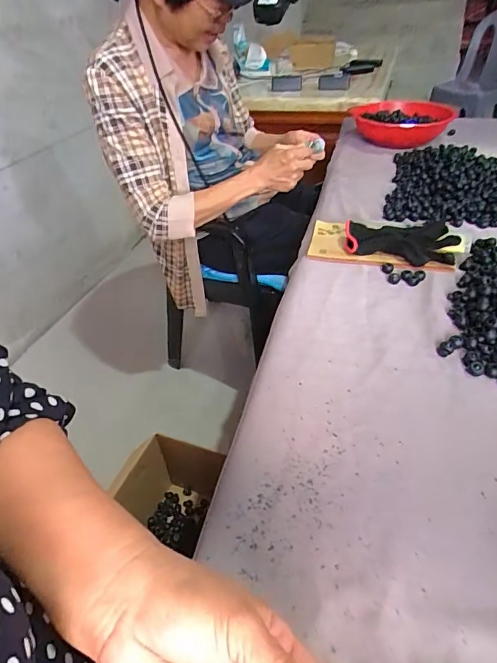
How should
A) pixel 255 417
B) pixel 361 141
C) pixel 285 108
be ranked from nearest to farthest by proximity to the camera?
pixel 255 417
pixel 361 141
pixel 285 108

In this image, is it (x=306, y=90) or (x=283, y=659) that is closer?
(x=283, y=659)

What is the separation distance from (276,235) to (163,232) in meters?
0.275

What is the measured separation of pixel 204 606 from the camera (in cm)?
20.1

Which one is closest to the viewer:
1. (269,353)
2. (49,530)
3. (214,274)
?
(49,530)

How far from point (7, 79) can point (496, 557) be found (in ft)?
4.638

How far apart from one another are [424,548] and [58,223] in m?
1.403

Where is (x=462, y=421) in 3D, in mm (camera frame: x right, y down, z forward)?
(207, 87, 404)

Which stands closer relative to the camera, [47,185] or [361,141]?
[361,141]

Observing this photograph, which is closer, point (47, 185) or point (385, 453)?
point (385, 453)

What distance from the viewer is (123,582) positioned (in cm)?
21.2

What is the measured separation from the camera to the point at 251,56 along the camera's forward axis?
2.203 m

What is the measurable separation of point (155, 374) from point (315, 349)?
0.826m

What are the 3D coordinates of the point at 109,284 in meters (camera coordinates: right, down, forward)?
(-0.571, -0.194, 1.719)

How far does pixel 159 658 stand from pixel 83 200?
58.13 inches

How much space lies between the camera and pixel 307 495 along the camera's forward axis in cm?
35.3

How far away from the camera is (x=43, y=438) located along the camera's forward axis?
28.6 centimetres

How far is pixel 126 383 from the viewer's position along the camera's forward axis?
1219mm

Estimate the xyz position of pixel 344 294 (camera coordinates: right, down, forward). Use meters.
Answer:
(0.130, -0.050, 0.565)

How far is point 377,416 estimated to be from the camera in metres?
0.411

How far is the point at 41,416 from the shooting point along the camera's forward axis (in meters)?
0.301

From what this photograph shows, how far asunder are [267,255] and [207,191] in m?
0.196

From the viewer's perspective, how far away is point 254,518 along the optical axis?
1.115 ft
